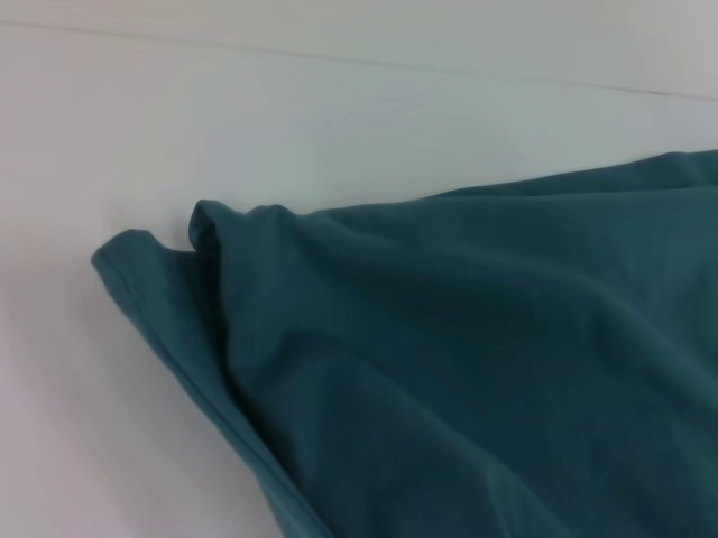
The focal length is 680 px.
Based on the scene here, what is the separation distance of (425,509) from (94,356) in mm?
114

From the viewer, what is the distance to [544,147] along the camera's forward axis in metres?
0.351

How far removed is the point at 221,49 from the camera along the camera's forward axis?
1.038ft

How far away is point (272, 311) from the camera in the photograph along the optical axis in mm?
245

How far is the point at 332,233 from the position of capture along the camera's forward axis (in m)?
0.266

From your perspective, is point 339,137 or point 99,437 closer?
point 99,437

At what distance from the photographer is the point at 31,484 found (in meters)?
0.194

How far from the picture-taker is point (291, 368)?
23.7 cm

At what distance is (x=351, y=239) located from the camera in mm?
267

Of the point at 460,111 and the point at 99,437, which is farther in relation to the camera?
the point at 460,111

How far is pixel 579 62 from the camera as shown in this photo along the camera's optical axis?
15.96 inches

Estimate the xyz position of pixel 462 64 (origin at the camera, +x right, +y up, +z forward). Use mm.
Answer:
(60, 112, 369)

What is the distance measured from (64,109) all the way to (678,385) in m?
0.264

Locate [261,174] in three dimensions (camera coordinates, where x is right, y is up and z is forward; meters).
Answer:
(-0.037, 0.041, 0.283)

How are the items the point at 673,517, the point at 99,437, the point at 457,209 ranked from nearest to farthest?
the point at 99,437
the point at 673,517
the point at 457,209

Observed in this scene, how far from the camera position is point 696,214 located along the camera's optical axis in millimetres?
350

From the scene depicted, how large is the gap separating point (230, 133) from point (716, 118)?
303 millimetres

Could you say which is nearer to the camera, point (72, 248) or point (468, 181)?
point (72, 248)

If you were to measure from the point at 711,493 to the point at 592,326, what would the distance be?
0.237 ft

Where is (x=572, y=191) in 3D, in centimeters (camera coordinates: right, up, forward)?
(10.8, 4.0, 33.7)

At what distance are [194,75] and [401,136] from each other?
0.318 feet

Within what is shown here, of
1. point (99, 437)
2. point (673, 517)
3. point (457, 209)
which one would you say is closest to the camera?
point (99, 437)

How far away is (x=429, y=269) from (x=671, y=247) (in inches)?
5.55
